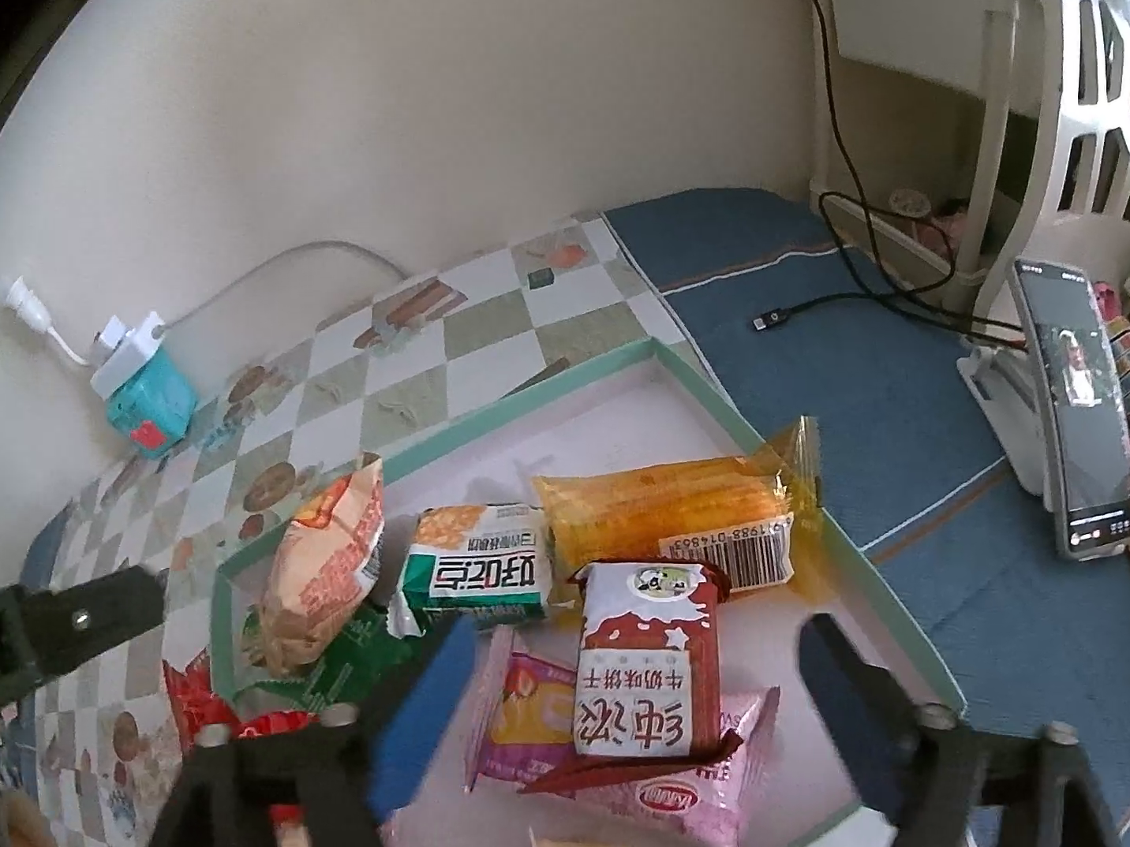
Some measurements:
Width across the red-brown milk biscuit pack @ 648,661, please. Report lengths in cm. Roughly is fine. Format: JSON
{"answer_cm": 4}
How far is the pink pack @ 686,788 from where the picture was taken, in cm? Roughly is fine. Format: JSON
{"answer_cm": 13}
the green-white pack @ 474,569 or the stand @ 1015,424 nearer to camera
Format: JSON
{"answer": "green-white pack"}
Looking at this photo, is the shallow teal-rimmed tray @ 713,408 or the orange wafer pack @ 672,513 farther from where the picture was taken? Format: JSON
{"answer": "shallow teal-rimmed tray"}
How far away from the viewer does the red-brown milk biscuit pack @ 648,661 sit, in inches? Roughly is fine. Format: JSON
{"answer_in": 5}
